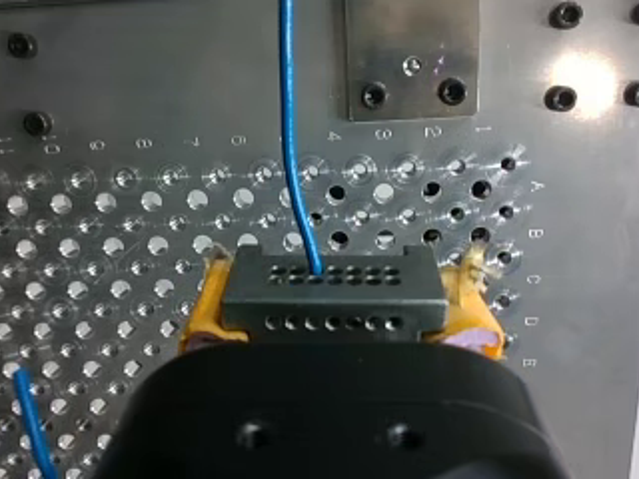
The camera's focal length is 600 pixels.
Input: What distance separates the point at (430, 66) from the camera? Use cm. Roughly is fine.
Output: 23 cm.
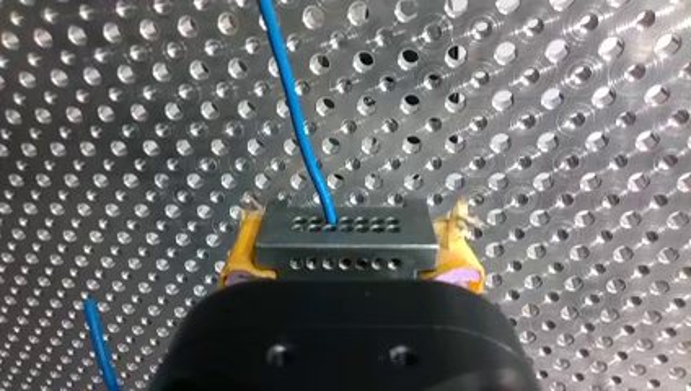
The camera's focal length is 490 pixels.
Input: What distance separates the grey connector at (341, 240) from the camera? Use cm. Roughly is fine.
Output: 12 cm.
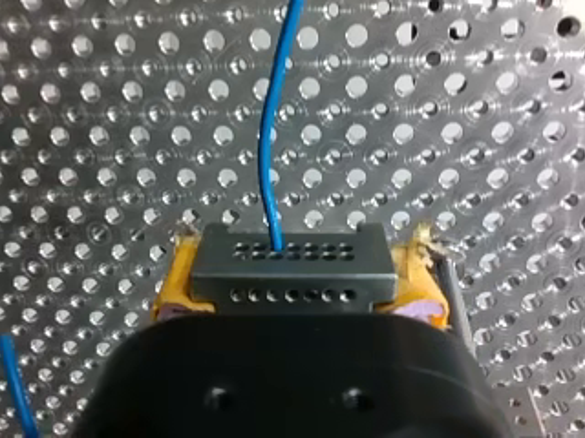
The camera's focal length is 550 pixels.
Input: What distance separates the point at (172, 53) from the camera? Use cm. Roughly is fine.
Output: 24 cm.
